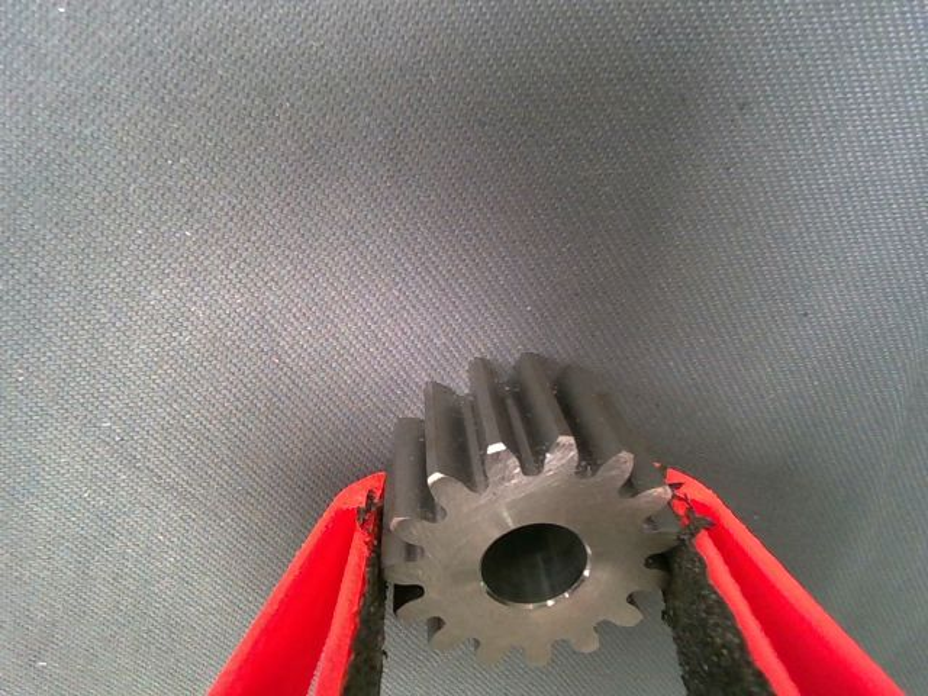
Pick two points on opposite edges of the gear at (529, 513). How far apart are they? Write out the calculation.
Real span ≈ 4.7 cm
Endpoints: (529, 354), (529, 661)
Span in the image = 661 - 354 = 307 px
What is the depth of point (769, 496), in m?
0.114
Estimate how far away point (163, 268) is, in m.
0.083
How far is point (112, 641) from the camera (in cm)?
10.9
